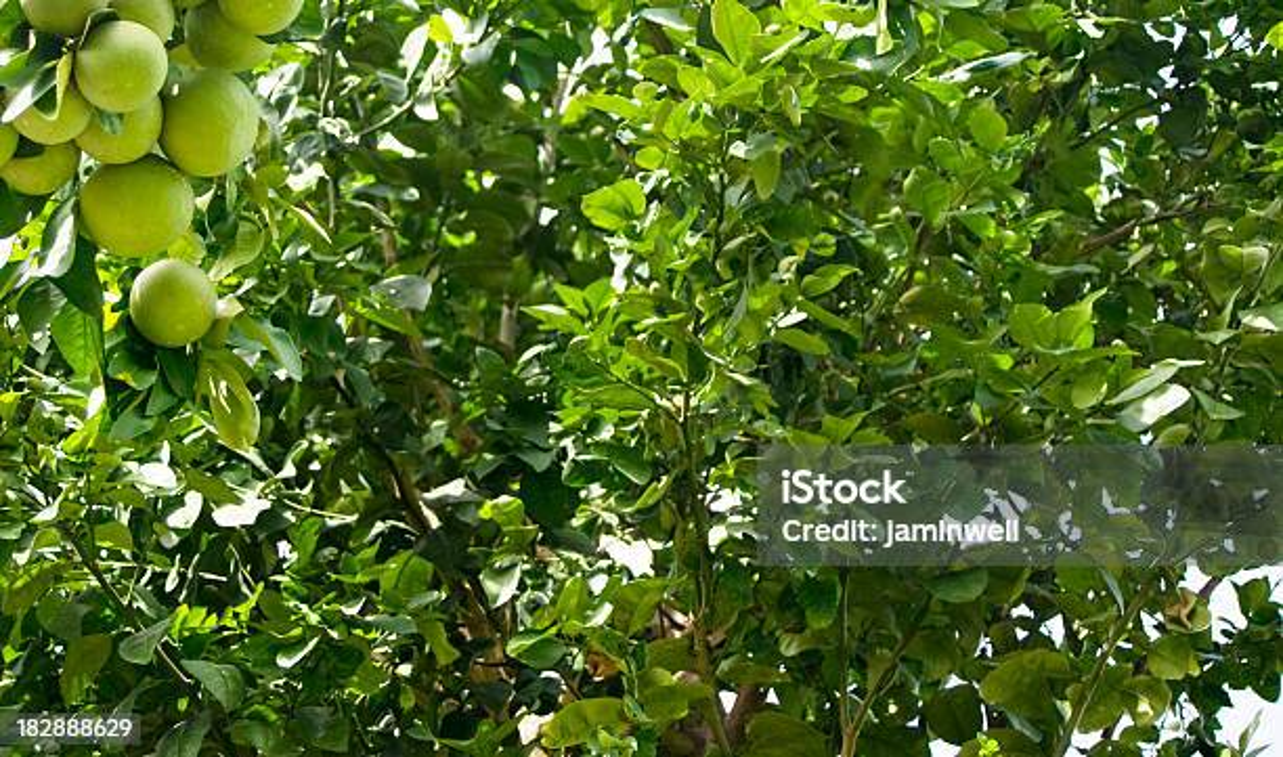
What would the green leaf at (227, 399) measure tip to tip?
A: 0.20 metres
B: 0.02 metres
C: 0.05 metres
D: 0.10 metres
D: 0.10 metres
check: width of the green citrus fruit at (137, 206) < 0.2 metres?
A: Yes
B: No
A: Yes
